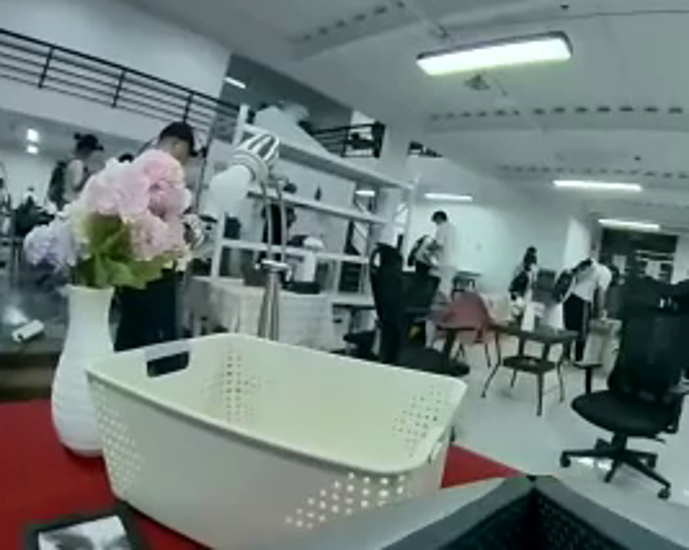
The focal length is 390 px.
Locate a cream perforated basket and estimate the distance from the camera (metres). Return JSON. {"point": [259, 442], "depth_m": 0.3}
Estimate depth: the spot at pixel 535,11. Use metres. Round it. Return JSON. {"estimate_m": 2.0}
